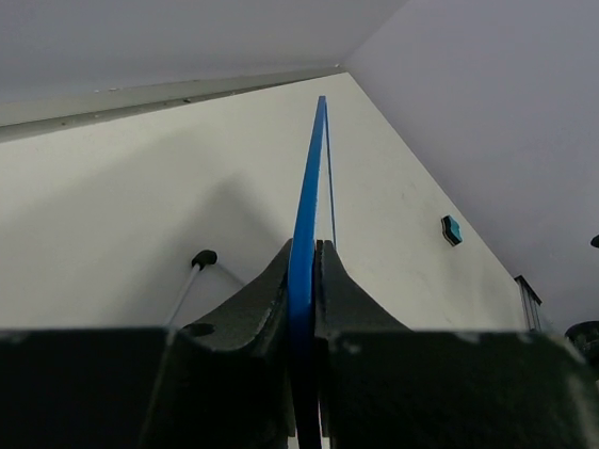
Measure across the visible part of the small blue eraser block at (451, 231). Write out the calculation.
Physical size ≈ 7.0 cm
Edges: (448, 214), (454, 246)
Apparent size = √((454 - 448)² + (246 - 214)²) = 33 px
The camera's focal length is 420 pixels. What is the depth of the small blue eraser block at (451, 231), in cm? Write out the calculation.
Distance = focal length × physical size / apparent size = 420 × 7.0 / 33 = 89.1 cm
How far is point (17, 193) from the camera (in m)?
0.267
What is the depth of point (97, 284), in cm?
27.2
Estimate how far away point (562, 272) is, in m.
1.073
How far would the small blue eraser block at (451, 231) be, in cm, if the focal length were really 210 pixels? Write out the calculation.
Distance = focal length × physical size / apparent size = 210 × 7.0 / 33 = 44.5 cm
